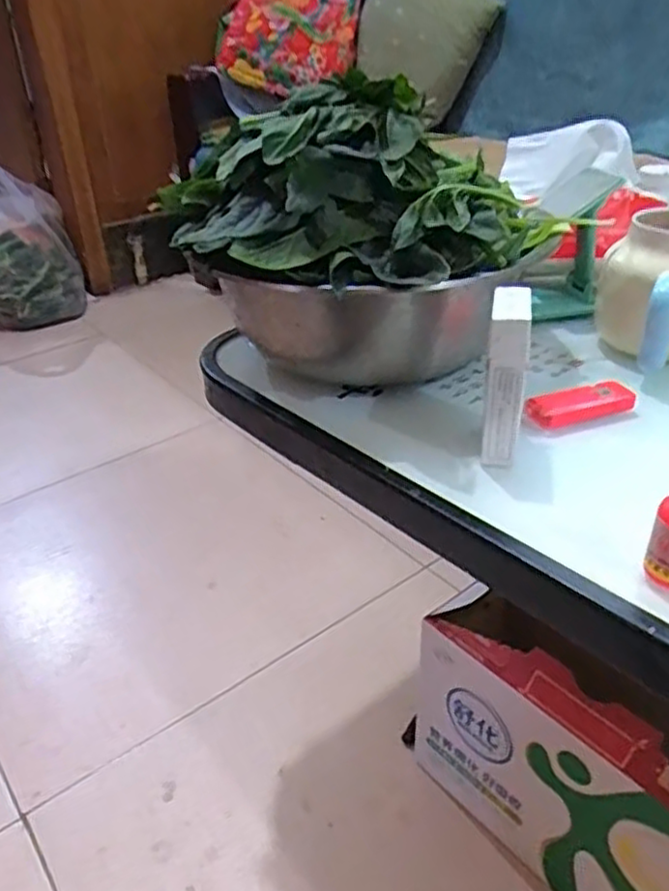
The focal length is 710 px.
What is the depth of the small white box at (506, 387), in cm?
43.6
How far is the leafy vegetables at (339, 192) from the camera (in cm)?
48.7
